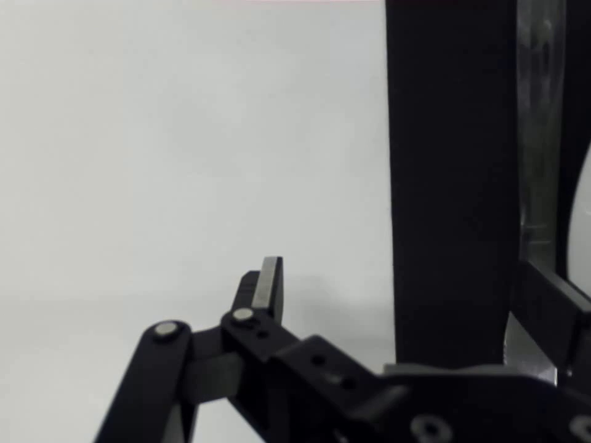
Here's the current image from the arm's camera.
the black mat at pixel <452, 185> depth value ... 16.6 centimeters.
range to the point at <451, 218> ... 17.1 centimeters.
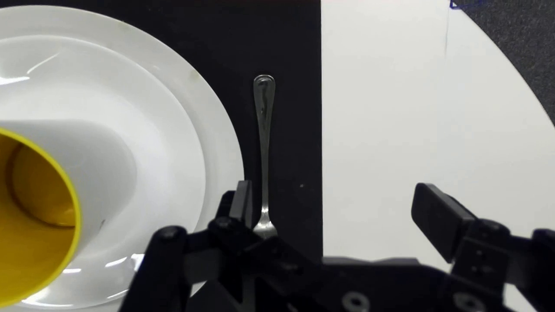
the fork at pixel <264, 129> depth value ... 25.1 centimeters.
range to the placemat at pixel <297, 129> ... 25.7 centimeters.
